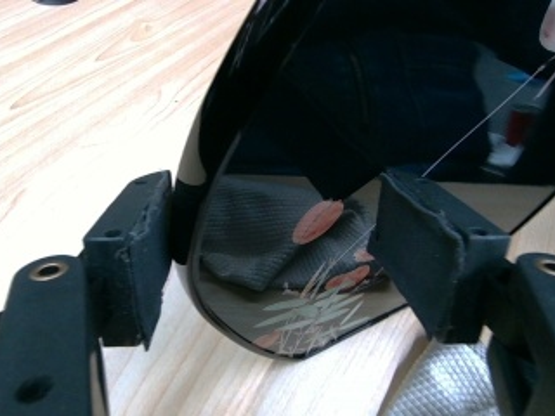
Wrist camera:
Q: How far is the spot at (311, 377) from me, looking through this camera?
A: Roughly 18.7 centimeters.
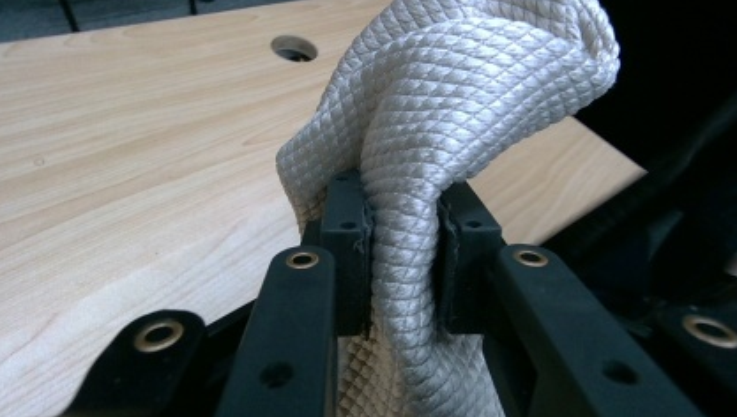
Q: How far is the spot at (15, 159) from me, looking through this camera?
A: Roughly 24.4 centimeters.
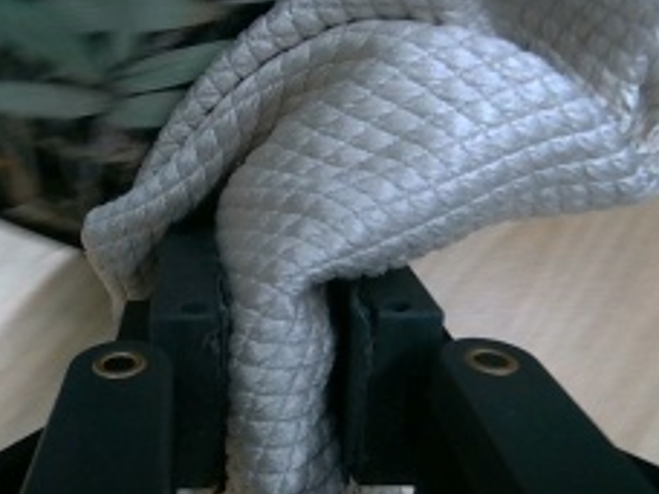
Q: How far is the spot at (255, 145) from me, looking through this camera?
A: Roughly 9.0 centimeters.
